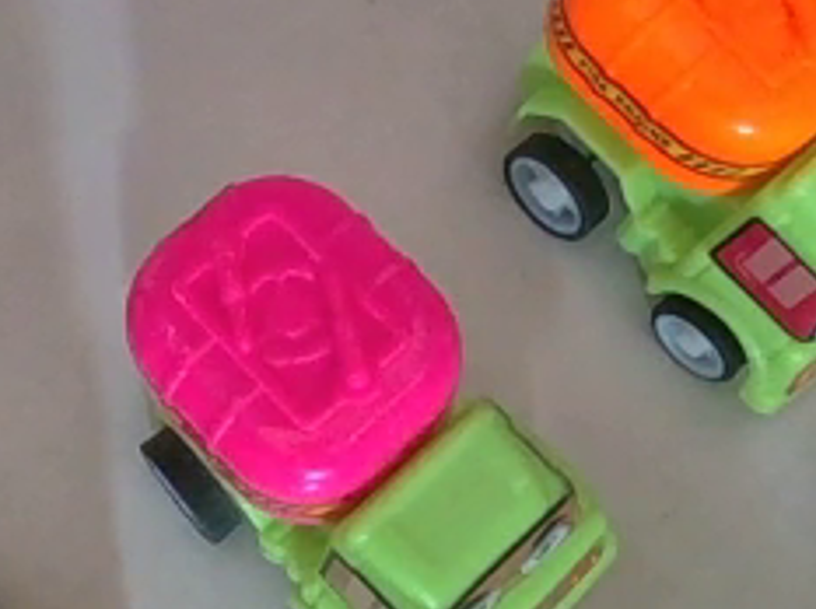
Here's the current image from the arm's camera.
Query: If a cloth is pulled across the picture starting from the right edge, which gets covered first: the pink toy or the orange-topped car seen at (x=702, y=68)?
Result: the orange-topped car
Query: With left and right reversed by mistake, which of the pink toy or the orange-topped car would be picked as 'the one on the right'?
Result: the pink toy
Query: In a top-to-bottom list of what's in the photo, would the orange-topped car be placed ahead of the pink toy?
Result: yes
